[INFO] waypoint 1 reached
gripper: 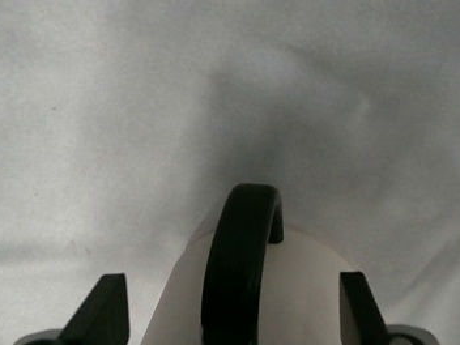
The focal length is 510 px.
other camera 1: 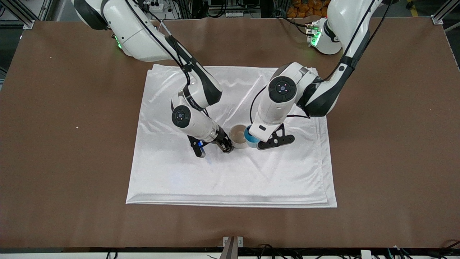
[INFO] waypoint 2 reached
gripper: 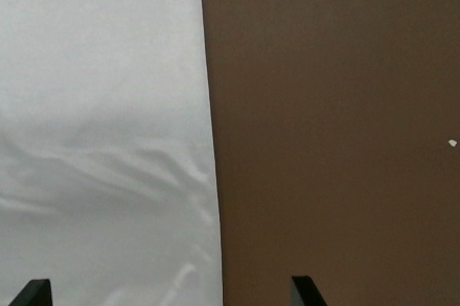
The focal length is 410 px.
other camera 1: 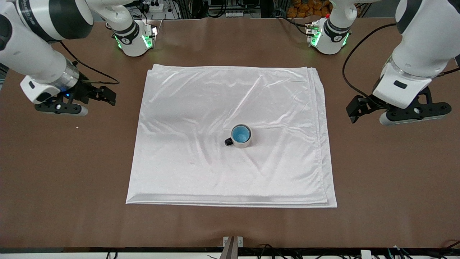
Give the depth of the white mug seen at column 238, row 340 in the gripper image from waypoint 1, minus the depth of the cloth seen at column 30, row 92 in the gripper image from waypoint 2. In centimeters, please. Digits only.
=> -36.6
